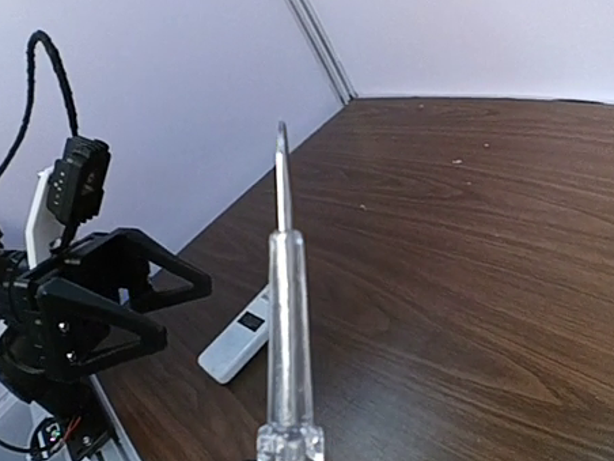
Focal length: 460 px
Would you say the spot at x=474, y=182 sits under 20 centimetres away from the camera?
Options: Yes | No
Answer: No
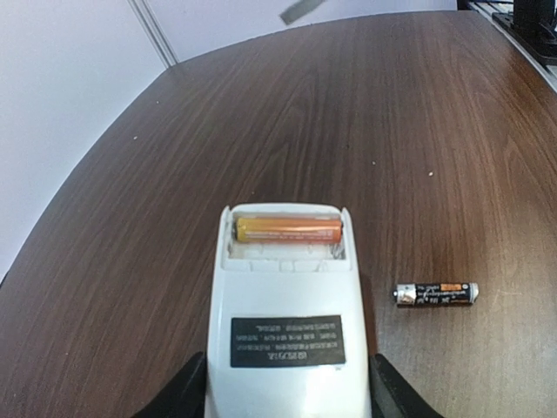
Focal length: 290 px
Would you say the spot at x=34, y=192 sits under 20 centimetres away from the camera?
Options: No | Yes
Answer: No
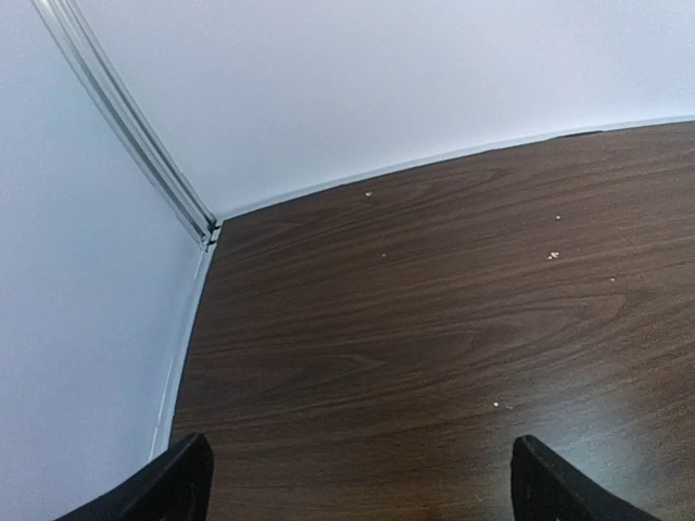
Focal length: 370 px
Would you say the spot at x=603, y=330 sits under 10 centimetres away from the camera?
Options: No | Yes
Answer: No
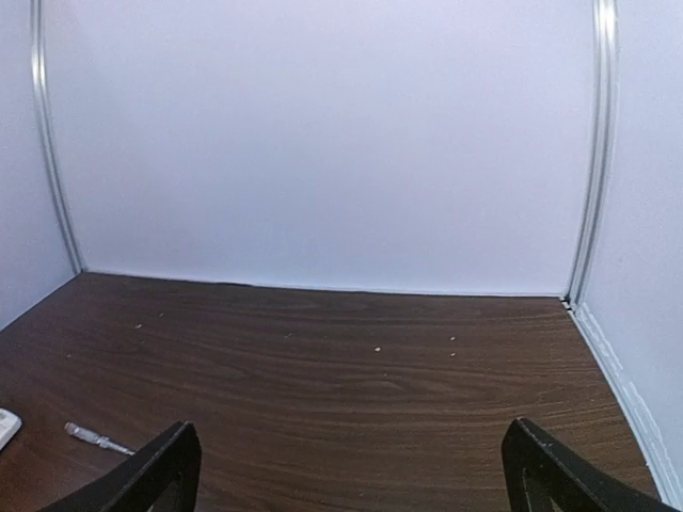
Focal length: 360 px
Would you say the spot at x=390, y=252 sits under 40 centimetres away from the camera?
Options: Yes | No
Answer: No
